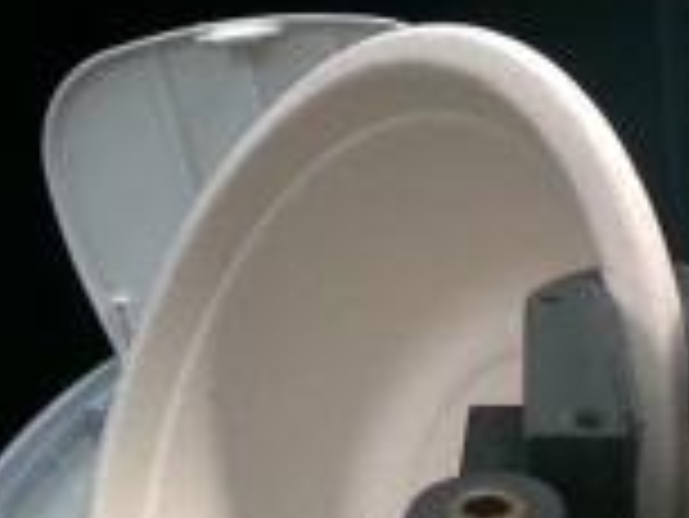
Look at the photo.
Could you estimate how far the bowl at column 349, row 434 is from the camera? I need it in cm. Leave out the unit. 20.6
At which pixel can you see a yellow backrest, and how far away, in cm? Not in view
